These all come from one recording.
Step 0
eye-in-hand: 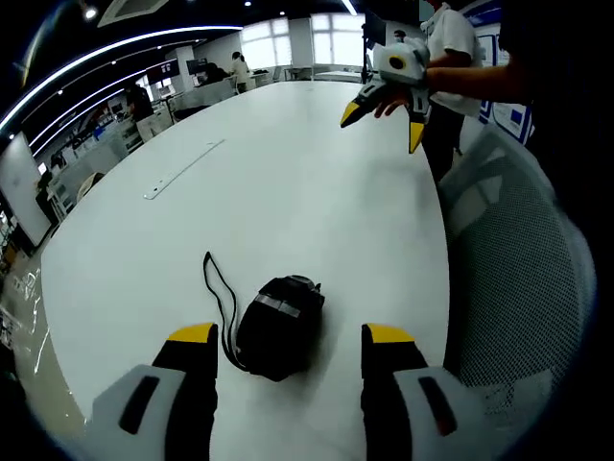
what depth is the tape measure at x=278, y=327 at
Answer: 124 millimeters
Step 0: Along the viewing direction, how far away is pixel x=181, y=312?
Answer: 206 millimeters
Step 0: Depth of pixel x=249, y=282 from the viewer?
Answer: 232 millimeters
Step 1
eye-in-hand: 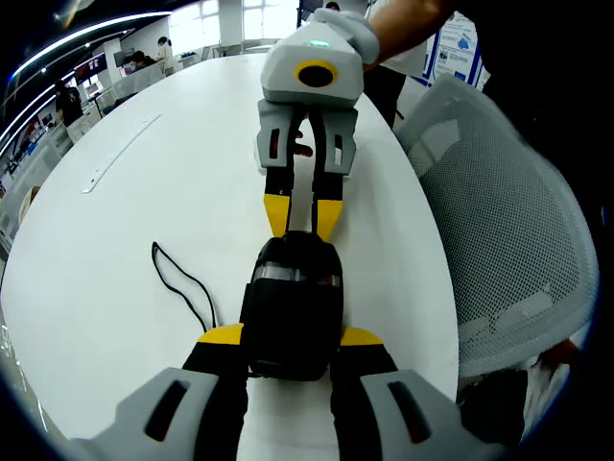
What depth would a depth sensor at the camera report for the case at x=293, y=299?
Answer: 83 millimeters
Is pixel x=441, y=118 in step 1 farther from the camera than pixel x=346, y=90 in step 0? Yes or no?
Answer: No
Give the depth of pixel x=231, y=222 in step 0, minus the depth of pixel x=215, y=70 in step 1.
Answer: -442 millimeters
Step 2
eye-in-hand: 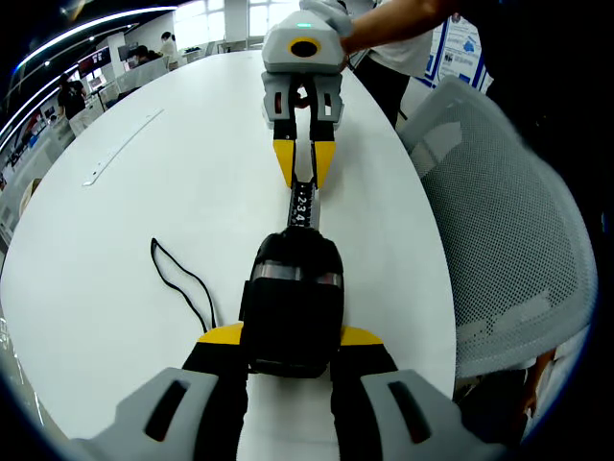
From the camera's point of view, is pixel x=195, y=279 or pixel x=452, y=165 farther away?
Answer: Pixel x=452, y=165
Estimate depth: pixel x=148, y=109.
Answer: 407 millimeters
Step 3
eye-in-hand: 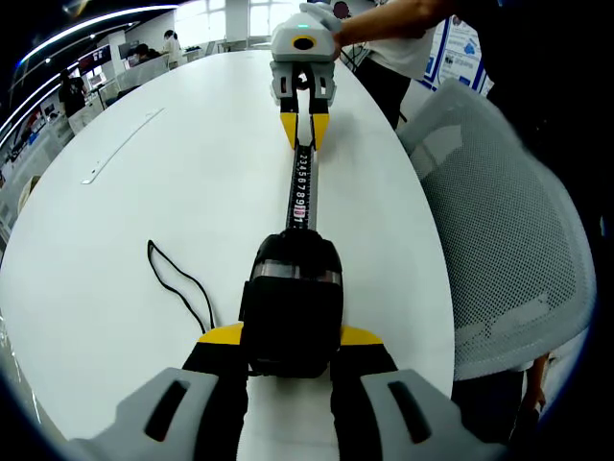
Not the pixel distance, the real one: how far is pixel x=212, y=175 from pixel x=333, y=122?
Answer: 249 millimeters
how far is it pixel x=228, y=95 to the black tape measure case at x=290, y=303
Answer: 538 millimeters
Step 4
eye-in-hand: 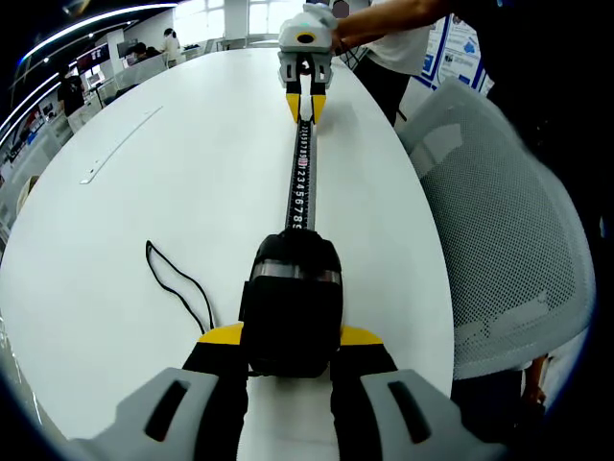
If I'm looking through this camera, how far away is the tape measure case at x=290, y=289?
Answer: 83 millimeters
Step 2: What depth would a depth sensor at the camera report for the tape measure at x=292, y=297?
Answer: 85 millimeters
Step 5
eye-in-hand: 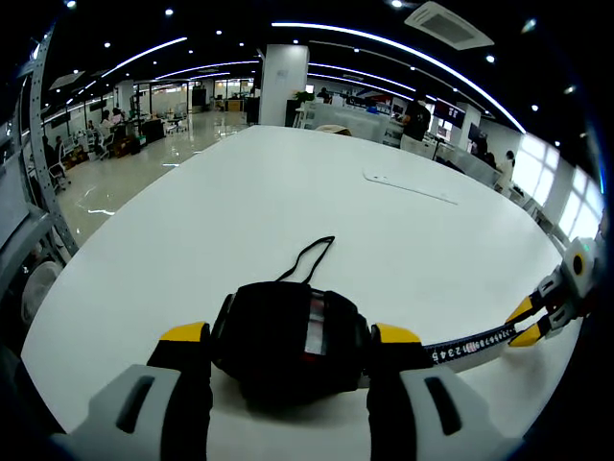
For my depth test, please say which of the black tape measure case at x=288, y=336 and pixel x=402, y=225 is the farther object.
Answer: Pixel x=402, y=225
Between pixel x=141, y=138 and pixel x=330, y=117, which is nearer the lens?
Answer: Pixel x=330, y=117
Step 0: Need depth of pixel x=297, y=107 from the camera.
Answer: 766 millimeters
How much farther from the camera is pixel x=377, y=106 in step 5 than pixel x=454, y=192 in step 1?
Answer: 4612 millimeters
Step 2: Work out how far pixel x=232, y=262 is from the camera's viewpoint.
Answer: 175 millimeters
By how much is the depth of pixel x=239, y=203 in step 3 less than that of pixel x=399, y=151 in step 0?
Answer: 229 millimeters
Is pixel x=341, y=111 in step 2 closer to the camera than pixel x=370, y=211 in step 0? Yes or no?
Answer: Yes
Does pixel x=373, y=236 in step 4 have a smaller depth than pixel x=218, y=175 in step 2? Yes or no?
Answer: Yes
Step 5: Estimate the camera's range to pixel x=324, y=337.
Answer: 78 millimeters
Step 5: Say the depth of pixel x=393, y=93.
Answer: 4569 millimeters
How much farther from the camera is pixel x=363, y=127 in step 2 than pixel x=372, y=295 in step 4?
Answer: 171 millimeters
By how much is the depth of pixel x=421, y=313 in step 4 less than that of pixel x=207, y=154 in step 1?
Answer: 108 millimeters
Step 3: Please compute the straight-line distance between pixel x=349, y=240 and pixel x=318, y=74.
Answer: 220 millimeters
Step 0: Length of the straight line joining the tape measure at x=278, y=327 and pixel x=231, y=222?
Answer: 216 millimeters
